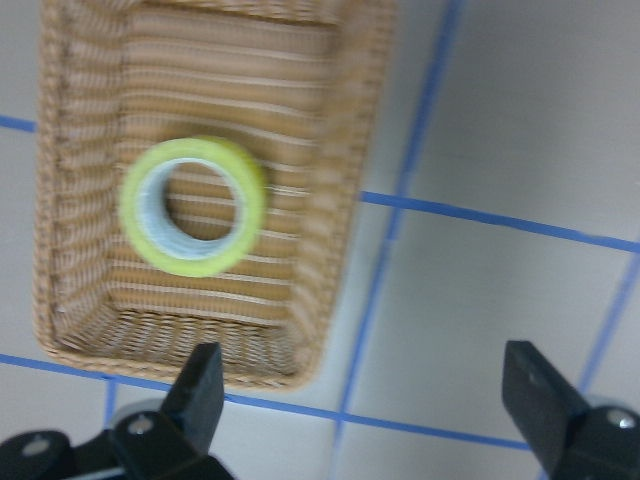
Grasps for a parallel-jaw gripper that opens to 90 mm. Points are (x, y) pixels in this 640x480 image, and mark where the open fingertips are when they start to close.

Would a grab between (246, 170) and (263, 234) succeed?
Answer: No

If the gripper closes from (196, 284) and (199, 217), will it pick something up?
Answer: Yes

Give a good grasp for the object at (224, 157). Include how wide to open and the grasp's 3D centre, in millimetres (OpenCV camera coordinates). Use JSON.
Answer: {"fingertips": [[144, 142], [181, 182]], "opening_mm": 44, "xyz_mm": [-142, -64, 401]}

